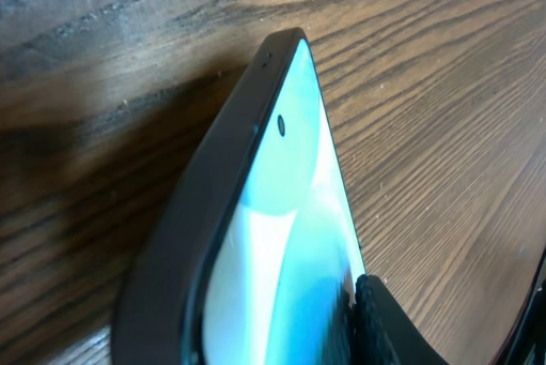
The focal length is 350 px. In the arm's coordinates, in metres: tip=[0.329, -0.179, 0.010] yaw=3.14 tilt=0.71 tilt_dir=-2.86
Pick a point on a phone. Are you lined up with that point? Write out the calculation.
Phone: pixel (256, 202)
Going straight down, the gripper lands at: (300, 296)
Gap right in the picture ≈ -0.022 m
Gap up in the picture ≈ 0.036 m
Picture right, in the arm's axes = (cos(yaw), sin(yaw)) = (cos(3.14), sin(3.14)) = (-1.000, 0.002)
Picture up, in the arm's axes = (-sin(yaw), cos(yaw)) = (-0.002, -1.000)
Move = gap right × picture right + gap up × picture up = -0.022 × (-1.000, 0.002) + 0.036 × (-0.002, -1.000) = (0.022, -0.036) m
Target = tip + move = (0.329, -0.179) + (0.022, -0.036) = (0.351, -0.215) m
Length of the move = √(0.022² + (-0.036)²) = 0.042 m
Lined up (within 0.02 m)? 0.042 ≥ 0.02, so no
